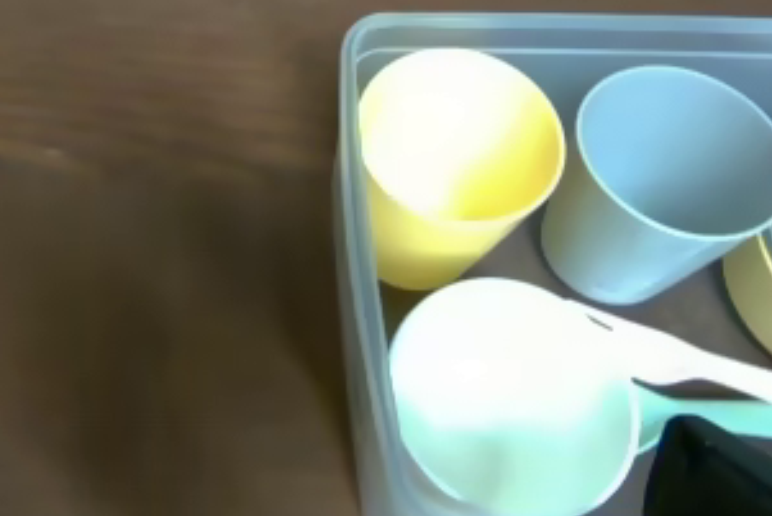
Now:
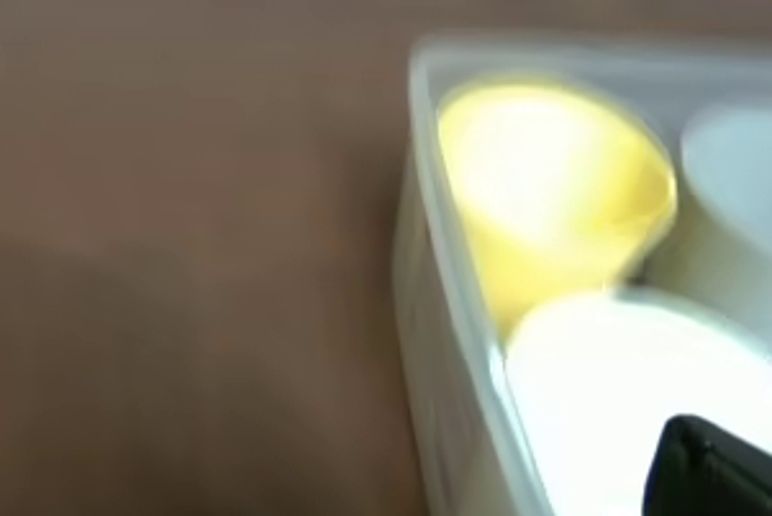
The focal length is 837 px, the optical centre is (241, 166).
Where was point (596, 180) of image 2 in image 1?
[504, 135]
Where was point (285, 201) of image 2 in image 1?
[240, 114]
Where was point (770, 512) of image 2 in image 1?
on the gripper
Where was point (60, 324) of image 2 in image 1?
[44, 248]
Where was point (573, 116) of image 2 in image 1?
[488, 78]
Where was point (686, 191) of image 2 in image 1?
[573, 155]
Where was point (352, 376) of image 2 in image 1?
[293, 287]
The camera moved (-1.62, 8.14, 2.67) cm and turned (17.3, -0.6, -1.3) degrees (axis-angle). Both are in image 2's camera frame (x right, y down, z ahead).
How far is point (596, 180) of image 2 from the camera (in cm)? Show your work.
Match in image 1: (504, 135)
Lens distortion: small
Corrected for the turn = (504, 135) rotated by (-17.3, 0.6, 1.3) degrees = (521, 400)
Parallax in y = 400 − 180 = 220 px
Pixels from centre = 400 − 166 = 234 px
Depth = (focal length × move down − pixels from centre × move ahead) ÷ parallax = (837 × 8.14 − 234 × 2.67) ÷ 220 = (6813.18 − 624.78) ÷ 220 = 6188.4 ÷ 220 = 28.1 cm
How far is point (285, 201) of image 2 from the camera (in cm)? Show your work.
Match in image 1: (240, 114)
Lens distortion: small
Corrected for the turn = (240, 114) rotated by (-17.3, 0.6, 1.3) degrees = (247, 371)
Parallax in y = 371 − 201 = 170 px
Pixels from centre = 371 − 166 = 205 px
Depth = (focal length × move down − pixels from centre × move ahead) ÷ parallax = (837 × 8.14 − 205 × 2.67) ÷ 170 = (6813.18 − 547.35) ÷ 170 = 6265.83 ÷ 170 = 36.9 cm
